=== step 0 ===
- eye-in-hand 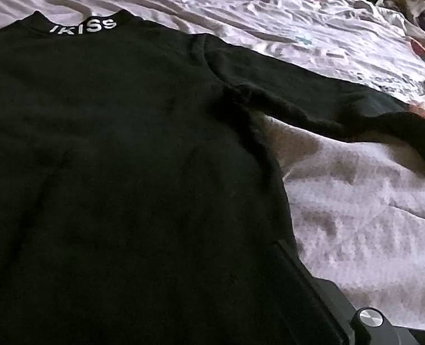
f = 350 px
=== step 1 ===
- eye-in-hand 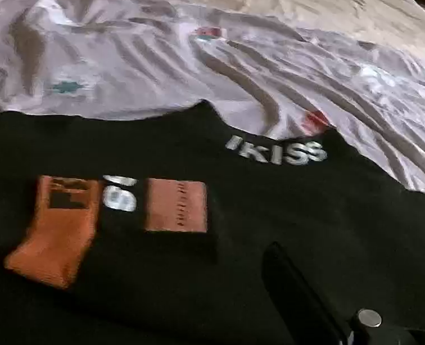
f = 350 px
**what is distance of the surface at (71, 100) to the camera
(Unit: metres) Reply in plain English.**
Somewhere near 0.345 m.

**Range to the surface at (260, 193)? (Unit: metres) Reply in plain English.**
It's about 0.274 m away.

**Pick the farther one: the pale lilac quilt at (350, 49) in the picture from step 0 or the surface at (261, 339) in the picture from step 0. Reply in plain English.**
The pale lilac quilt at (350, 49) in the picture from step 0.

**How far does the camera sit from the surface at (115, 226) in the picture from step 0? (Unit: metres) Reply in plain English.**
I'd say 0.230 m.

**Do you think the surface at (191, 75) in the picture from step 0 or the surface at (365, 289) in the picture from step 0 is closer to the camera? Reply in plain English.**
Looks like the surface at (365, 289) in the picture from step 0.

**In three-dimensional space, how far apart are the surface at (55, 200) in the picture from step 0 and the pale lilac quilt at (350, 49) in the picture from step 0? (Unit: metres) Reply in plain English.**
Approximately 0.524 m.

